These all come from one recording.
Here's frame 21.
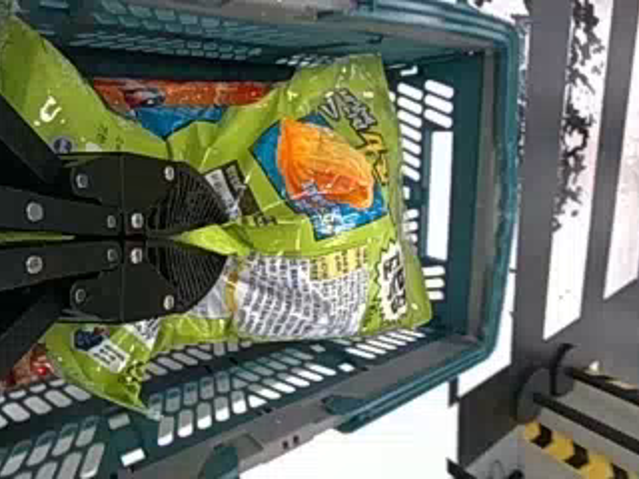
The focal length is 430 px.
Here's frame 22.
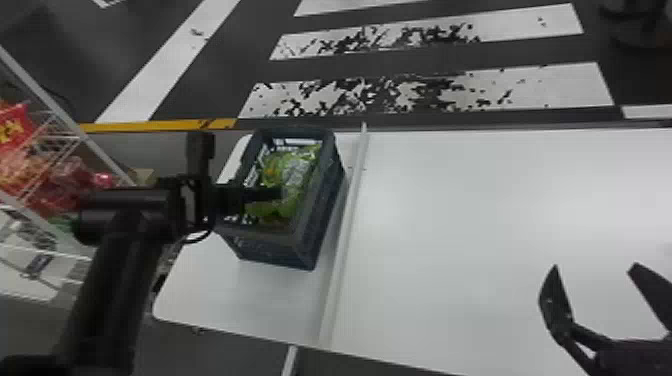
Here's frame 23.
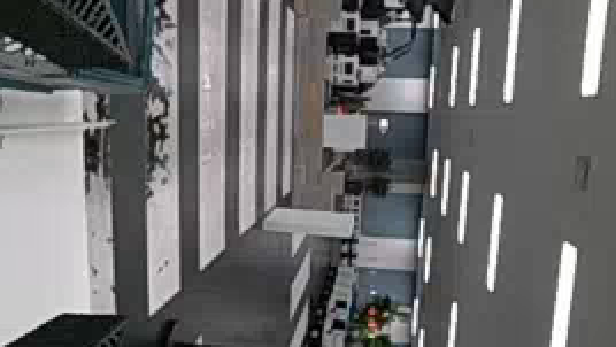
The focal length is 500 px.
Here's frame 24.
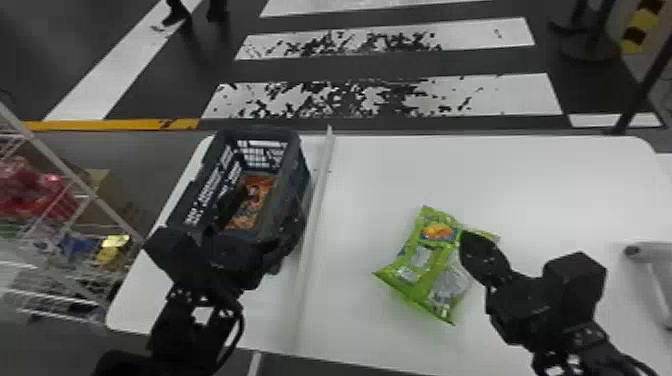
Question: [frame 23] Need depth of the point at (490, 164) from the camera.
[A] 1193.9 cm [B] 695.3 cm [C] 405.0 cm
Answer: B

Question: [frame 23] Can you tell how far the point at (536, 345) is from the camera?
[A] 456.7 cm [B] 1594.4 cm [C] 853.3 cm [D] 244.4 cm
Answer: A

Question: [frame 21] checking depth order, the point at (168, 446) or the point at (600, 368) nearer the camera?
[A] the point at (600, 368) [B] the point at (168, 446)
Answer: B

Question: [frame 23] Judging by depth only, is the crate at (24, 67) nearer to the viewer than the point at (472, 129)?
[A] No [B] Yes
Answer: B

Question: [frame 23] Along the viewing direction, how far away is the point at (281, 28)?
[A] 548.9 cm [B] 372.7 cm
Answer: A

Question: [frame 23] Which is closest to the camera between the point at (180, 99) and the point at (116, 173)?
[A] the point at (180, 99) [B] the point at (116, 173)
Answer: B

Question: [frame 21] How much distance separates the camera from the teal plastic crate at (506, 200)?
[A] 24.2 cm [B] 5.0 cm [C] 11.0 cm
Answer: A

